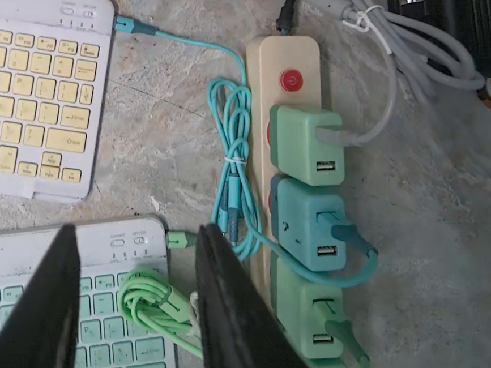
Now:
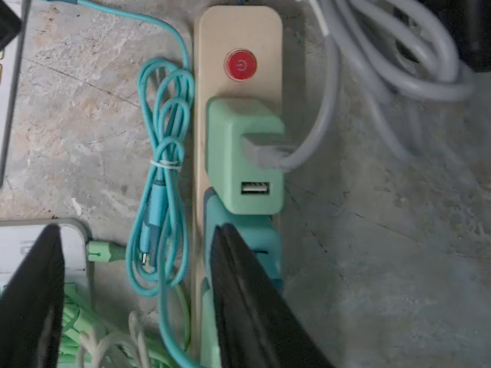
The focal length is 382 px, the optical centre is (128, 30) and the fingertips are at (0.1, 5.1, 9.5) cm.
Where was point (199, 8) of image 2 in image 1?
[250, 38]
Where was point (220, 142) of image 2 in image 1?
[296, 135]
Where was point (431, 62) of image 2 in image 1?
[455, 72]
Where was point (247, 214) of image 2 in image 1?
[321, 186]
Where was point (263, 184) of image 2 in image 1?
[330, 163]
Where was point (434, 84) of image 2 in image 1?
[459, 84]
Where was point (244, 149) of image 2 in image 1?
[321, 136]
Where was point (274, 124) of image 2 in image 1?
[337, 118]
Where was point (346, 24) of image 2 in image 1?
[399, 45]
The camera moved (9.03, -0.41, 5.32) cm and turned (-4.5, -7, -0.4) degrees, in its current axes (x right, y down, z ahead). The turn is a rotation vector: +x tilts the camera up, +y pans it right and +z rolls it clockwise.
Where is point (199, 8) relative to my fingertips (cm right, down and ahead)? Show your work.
Same point in image 1: (250, 38)
Lens distortion: small
Corrected for the turn = (250, 38) rotated by (4.5, 7, 0.4) degrees = (304, 9)
Disparity in x = 304 - 199 = 105 px
Pixels from centre = 304 - 128 = 176 px
Depth = (focal length × move right - pixels from centre × move ahead) / disparity = (382 × 9.03 - 176 × 5.32) / 105 = (3449.46 - 936.32) / 105 = 2513.14 / 105 = 23.9 cm
Right of the camera = (x - centre x) × depth / focal length = (199 - 128) × 23.9 / 382 = 4.4 cm
Down from the camera = (y - centre y) × depth / focal length = (8 - 30) × 23.9 / 382 = -1.4 cm
From the fingertips = (right, down, depth) - fingertips = (4.4, -1.4, 23.9) - (0.1, 5.1, 9.5) = (4.3, -6.5, 14.4) cm
Between the fingers? no
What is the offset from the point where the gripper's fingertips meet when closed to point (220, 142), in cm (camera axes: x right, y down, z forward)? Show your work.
Same point in image 1: (296, 135)
Lens distortion: small
Corrected for the turn = (296, 135) rotated by (4.5, 7, 0.4) degrees = (351, 110)
Disparity in x = 351 - 220 = 131 px
Pixels from centre = 351 - 128 = 223 px
Depth = (focal length × move right - pixels from centre × move ahead) / disparity = (382 × 9.03 - 223 × 5.32) / 131 = (3449.46 - 1186.36) / 131 = 2263.1 / 131 = 17.3 cm
Right of the camera ≈ 4.2 cm
Down from the camera ≈ 4.7 cm
From the fingertips = (right, down, depth) - fingertips = (4.2, 4.7, 17.3) - (0.1, 5.1, 9.5) = (4.1, -0.4, 7.8) cm
Between the fingers? no
